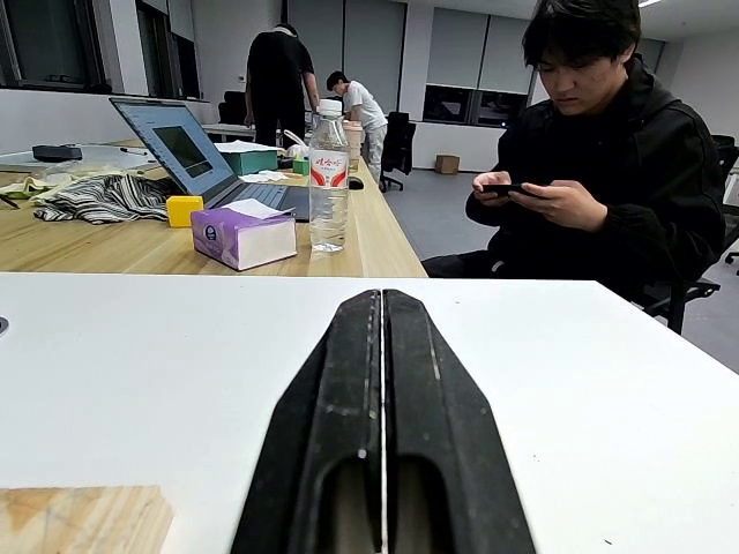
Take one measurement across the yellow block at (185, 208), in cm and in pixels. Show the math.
Actual span: about 5.3 cm
Opposite edges: (185, 196), (185, 226)
Span in pixels = 226 - 196 = 30 px
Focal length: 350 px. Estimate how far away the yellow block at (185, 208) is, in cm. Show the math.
Distance from the camera = focal length * actual span / span in pixels = 350 * 5.3 / 30 = 61.8 cm
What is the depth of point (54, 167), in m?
0.85
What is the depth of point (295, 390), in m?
0.06
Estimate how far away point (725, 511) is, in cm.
21.4
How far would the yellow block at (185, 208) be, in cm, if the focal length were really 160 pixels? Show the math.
Distance from the camera = focal length * actual span / span in pixels = 160 * 5.3 / 30 = 28.3 cm
